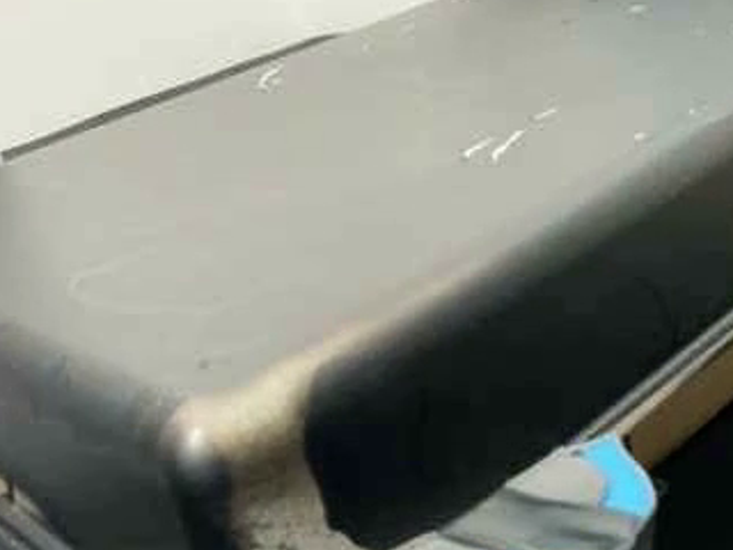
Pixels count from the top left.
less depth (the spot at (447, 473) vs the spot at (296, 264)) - The spot at (447, 473)
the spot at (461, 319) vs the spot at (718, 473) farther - The spot at (718, 473)
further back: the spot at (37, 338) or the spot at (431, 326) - The spot at (37, 338)
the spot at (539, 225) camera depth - 205 mm
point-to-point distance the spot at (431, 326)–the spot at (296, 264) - 42 mm
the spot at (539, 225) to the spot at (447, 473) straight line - 55 mm
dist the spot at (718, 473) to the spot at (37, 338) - 191 mm
